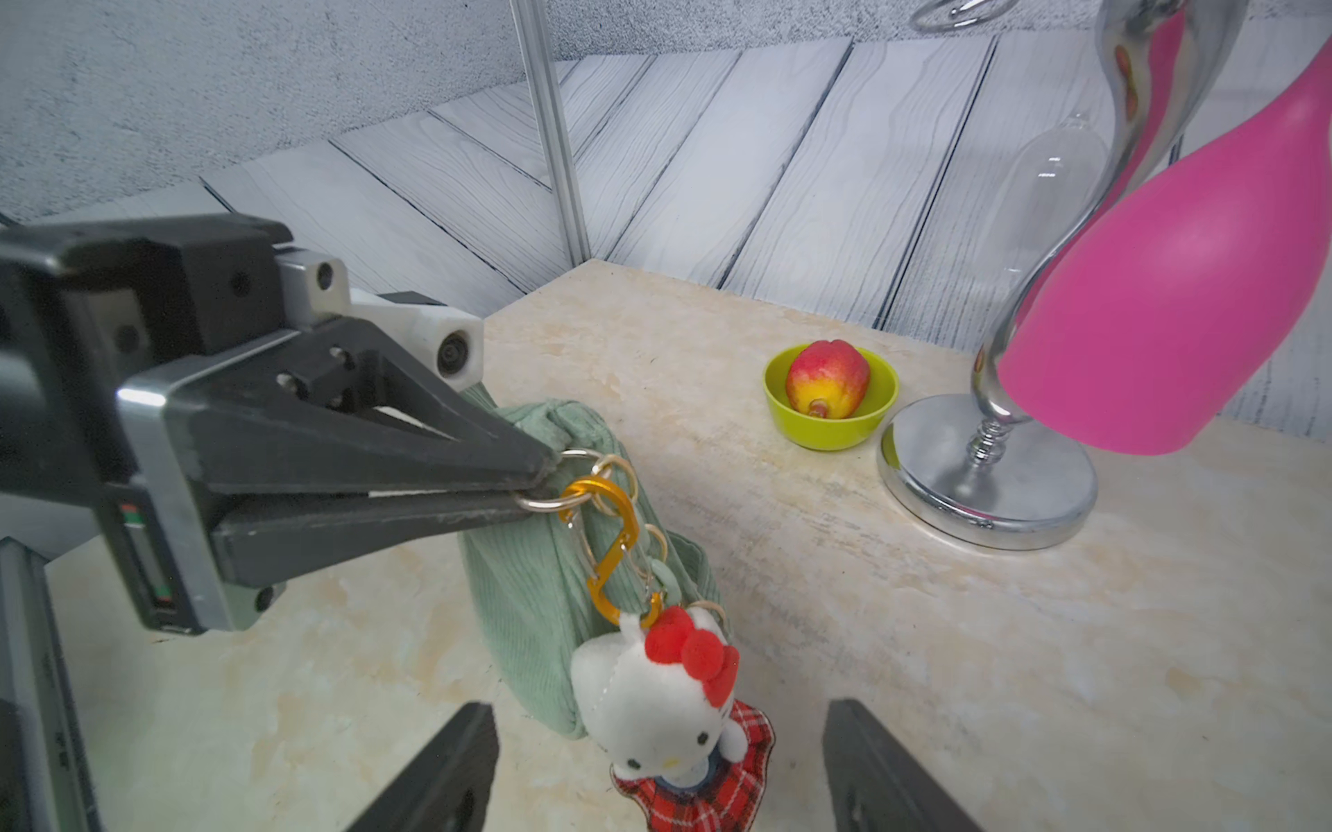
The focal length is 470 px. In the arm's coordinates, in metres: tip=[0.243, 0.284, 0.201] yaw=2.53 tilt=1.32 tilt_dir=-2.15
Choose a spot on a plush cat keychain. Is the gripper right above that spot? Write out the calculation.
Plush cat keychain: at (687, 743)
Going straight down, the gripper lands at: (689, 822)
Gap right in the image: about 0.001 m
Gap up in the image: about 0.011 m
Image right, in the arm's axes = (cos(yaw), sin(yaw)) = (cos(2.53), sin(2.53)) = (-0.819, 0.574)
Image up, in the arm's axes = (-sin(yaw), cos(yaw)) = (-0.574, -0.819)
Move = gap right * image right + gap up * image up = 0.001 * (-0.819, 0.574) + 0.011 * (-0.574, -0.819) = (-0.007, -0.008) m
New position = tip + move = (0.243, 0.284) + (-0.007, -0.008) = (0.236, 0.276) m
Length of the move = sqrt((-0.007)^2 + (-0.008)^2) = 0.011 m
Lined up (within 0.02 m)? 0.011 < 0.02, so yes
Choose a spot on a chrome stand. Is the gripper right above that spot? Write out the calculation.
Chrome stand: at (982, 472)
Going straight down, the gripper lands at: (689, 822)
Gap right in the image: about 0.217 m
Gap up in the image: about 0.206 m
Image right, in the arm's axes = (cos(yaw), sin(yaw)) = (cos(2.53), sin(2.53)) = (-0.819, 0.574)
Image up, in the arm's axes = (-sin(yaw), cos(yaw)) = (-0.574, -0.819)
Move = gap right * image right + gap up * image up = 0.217 * (-0.819, 0.574) + 0.206 * (-0.574, -0.819) = (-0.296, -0.044) m
New position = tip + move = (0.243, 0.284) + (-0.296, -0.044) = (-0.053, 0.240) m
Length of the move = sqrt((-0.296)^2 + (-0.044)^2) = 0.299 m
Lined up (within 0.02 m)? 0.299 >= 0.02, so no
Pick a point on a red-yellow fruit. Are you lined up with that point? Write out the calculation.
Red-yellow fruit: at (830, 371)
Going straight down, the gripper lands at: (689, 822)
Gap right in the image: about 0.121 m
Gap up in the image: about 0.277 m
Image right, in the arm's axes = (cos(yaw), sin(yaw)) = (cos(2.53), sin(2.53)) = (-0.819, 0.574)
Image up, in the arm's axes = (-sin(yaw), cos(yaw)) = (-0.574, -0.819)
Move = gap right * image right + gap up * image up = 0.121 * (-0.819, 0.574) + 0.277 * (-0.574, -0.819) = (-0.258, -0.157) m
New position = tip + move = (0.243, 0.284) + (-0.258, -0.157) = (-0.015, 0.127) m
Length of the move = sqrt((-0.258)^2 + (-0.157)^2) = 0.302 m
Lined up (within 0.02 m)? 0.302 >= 0.02, so no
